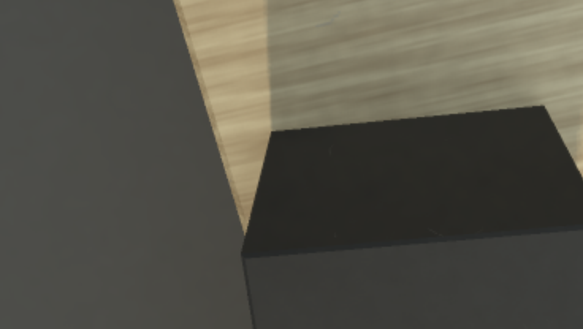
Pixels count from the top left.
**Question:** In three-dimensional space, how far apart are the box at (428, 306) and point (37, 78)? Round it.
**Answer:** Roughly 80cm

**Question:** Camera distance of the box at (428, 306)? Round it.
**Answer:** Roughly 19cm

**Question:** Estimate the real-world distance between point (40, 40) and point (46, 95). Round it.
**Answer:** Roughly 5cm

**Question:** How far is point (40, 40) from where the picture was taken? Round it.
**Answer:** Roughly 93cm

